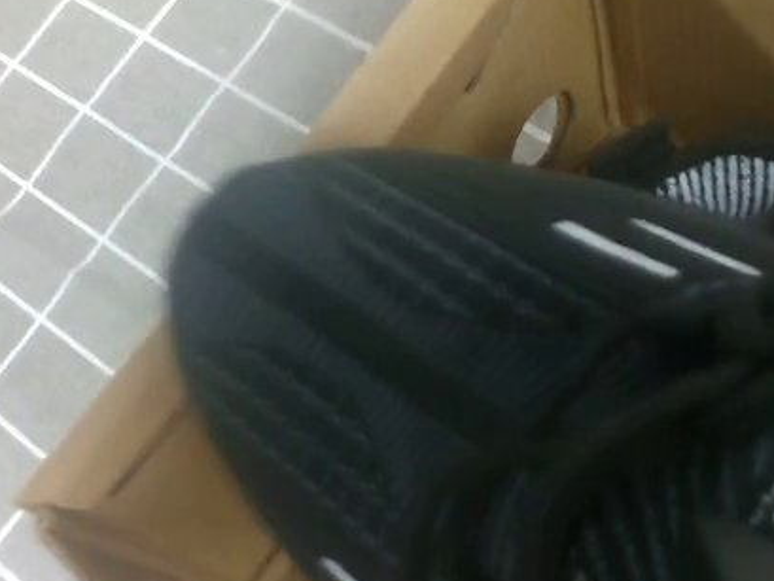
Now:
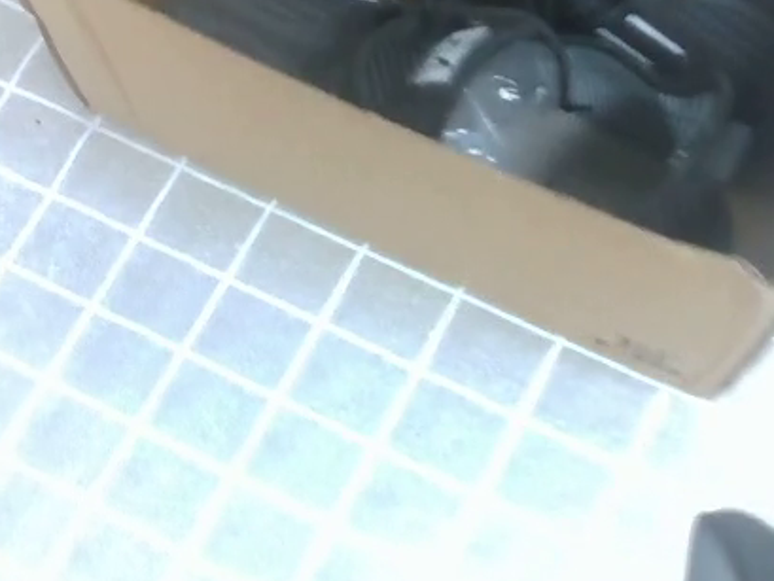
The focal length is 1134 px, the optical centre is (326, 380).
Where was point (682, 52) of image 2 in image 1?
out of view
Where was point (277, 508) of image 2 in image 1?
out of view
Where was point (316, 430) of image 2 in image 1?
out of view
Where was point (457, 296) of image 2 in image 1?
out of view
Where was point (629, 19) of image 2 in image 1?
out of view
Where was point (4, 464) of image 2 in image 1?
out of view
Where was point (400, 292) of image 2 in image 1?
out of view
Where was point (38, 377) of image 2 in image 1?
out of view
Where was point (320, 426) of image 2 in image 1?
out of view
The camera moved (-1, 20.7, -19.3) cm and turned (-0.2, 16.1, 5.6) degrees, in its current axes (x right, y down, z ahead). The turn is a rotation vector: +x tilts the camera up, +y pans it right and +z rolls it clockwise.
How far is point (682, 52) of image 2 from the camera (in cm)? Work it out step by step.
In image 1: out of view, so can't triangulate
Depth ≈ 46.0 cm
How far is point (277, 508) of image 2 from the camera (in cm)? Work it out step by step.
In image 1: out of view, so can't triangulate
Depth ≈ 47.7 cm
